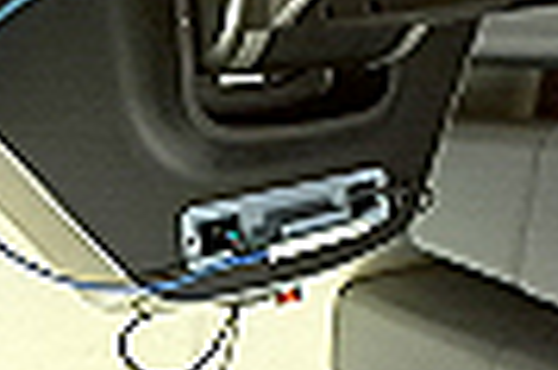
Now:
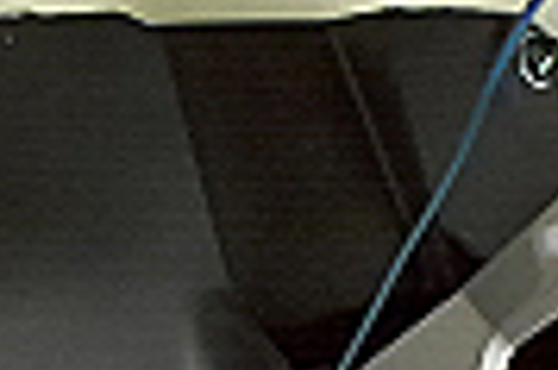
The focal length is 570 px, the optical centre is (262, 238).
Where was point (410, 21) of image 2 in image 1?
out of view
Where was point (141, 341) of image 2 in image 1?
out of view
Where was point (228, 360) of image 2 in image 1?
out of view
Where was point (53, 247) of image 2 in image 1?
out of view
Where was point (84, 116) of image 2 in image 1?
out of view
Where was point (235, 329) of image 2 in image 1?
out of view
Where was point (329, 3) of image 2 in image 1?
out of view
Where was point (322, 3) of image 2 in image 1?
out of view
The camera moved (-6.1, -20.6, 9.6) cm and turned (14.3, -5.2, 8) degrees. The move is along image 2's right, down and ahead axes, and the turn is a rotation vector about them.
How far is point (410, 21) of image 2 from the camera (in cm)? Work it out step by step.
Same point in image 1: out of view, so can't triangulate
Depth ≈ 47.3 cm
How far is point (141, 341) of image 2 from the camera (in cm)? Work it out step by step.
Same point in image 1: out of view, so can't triangulate
Depth ≈ 31.6 cm
